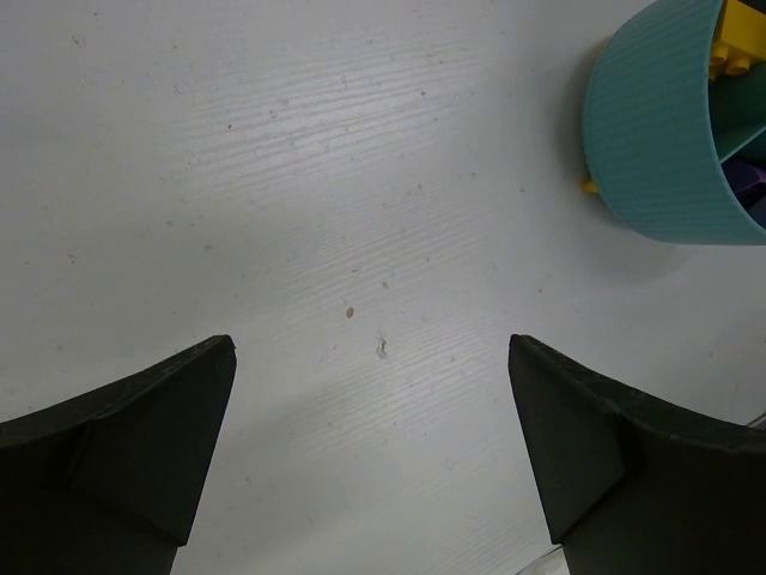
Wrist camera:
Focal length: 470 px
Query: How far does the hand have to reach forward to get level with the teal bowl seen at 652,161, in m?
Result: 0.124 m
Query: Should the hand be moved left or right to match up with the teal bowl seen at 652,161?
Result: right
